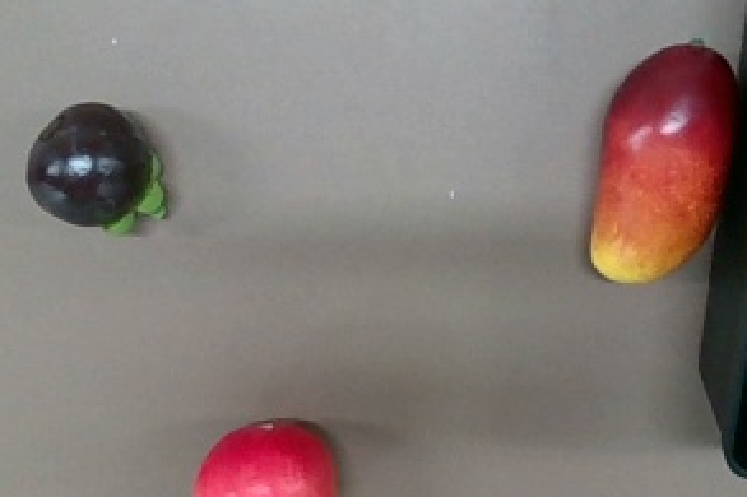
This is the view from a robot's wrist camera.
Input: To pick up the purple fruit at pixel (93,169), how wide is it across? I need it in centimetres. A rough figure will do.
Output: About 6 centimetres.
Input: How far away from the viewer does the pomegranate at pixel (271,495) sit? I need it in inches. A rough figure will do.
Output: About 20 inches.
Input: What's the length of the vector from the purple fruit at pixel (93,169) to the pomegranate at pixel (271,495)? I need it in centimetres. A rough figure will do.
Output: About 19 centimetres.
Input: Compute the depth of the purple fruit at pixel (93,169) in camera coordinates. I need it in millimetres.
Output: About 478 millimetres.
